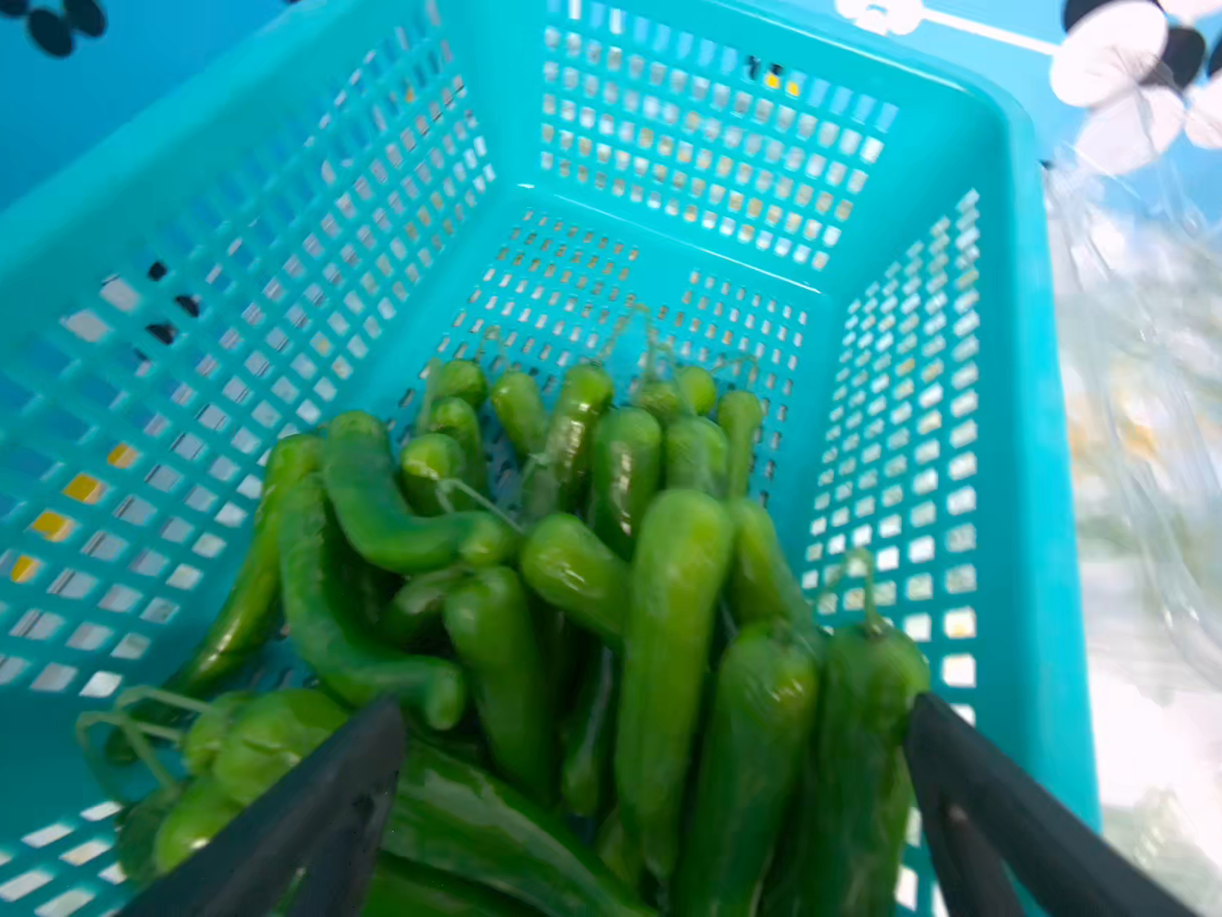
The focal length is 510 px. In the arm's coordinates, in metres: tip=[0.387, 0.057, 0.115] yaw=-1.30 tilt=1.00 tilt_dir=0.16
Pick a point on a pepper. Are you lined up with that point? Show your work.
Pepper: pixel (363, 670)
Where the gripper would land if lowered straight down: (622, 729)
Error right in the image: about -0.064 m
Error up in the image: about 0.013 m
Image right, in the arm's axes = (cos(yaw), sin(yaw)) = (cos(-1.30), sin(-1.30)) = (0.267, -0.964)
Image up, in the arm's axes = (-sin(yaw), cos(yaw)) = (0.964, 0.267)
Move = error right * image right + error up * image up = -0.064 * (0.267, -0.964) + 0.013 * (0.964, 0.267) = (-0.005, 0.065) m
Target = tip + move = (0.387, 0.057) + (-0.005, 0.065) = (0.382, 0.122) m
Length of the move = sqrt((-0.005)^2 + 0.065^2) = 0.065 m
Lined up (within 0.02 m)? 0.065 >= 0.02, so no
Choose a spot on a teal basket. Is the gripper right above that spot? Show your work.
Teal basket: pixel (418, 176)
Where the gripper would land if lowered straight down: (622, 729)
Error right in the image: about -0.098 m
Error up in the image: about 0.226 m
Image right, in the arm's axes = (cos(yaw), sin(yaw)) = (cos(-1.30), sin(-1.30)) = (0.267, -0.964)
Image up, in the arm's axes = (-sin(yaw), cos(yaw)) = (0.964, 0.267)
Move = error right * image right + error up * image up = -0.098 * (0.267, -0.964) + 0.226 * (0.964, 0.267) = (0.192, 0.155) m
Target = tip + move = (0.387, 0.057) + (0.192, 0.155) = (0.579, 0.212) m
Length of the move = sqrt(0.192^2 + 0.155^2) = 0.247 m
Lined up (within 0.02 m)? 0.247 >= 0.02, so no
